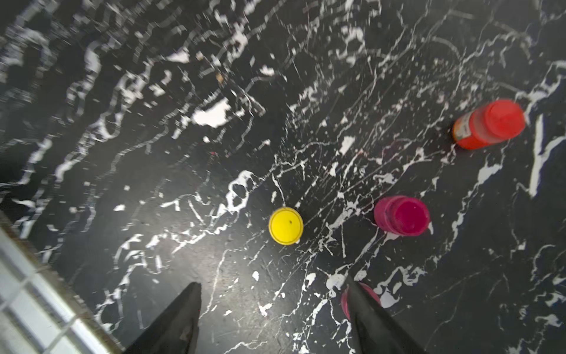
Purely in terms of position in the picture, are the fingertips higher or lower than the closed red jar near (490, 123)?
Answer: lower
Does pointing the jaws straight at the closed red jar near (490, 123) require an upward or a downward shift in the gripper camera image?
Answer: up
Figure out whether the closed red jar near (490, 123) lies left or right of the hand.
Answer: right
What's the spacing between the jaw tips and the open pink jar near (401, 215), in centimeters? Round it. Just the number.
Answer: 13
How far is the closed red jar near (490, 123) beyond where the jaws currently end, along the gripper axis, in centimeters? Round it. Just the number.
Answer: 11
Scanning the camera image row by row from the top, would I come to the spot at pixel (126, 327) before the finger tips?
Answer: no
